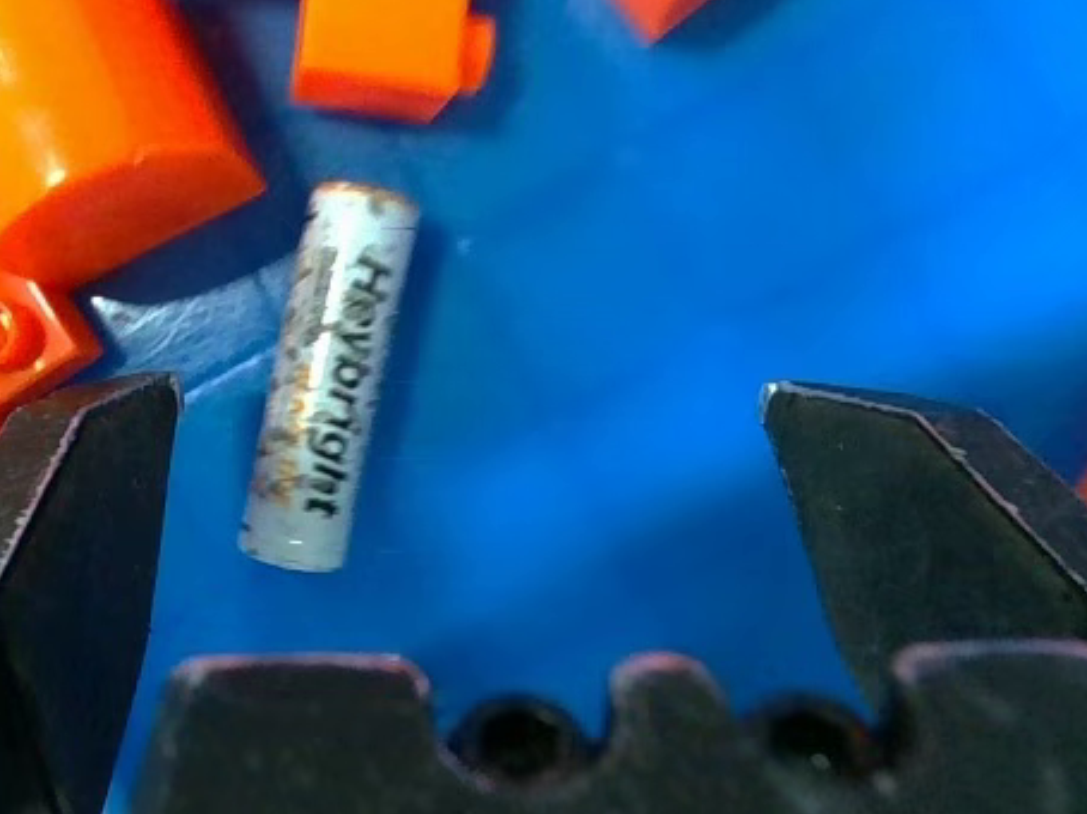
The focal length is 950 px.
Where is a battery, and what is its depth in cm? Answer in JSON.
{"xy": [329, 377], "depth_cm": 10.8}
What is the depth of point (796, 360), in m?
0.121
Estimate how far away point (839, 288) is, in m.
0.121
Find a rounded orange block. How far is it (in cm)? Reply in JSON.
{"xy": [65, 58], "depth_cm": 9.4}
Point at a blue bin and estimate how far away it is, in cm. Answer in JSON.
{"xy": [803, 178], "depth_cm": 12.1}
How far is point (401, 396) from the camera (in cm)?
12.1
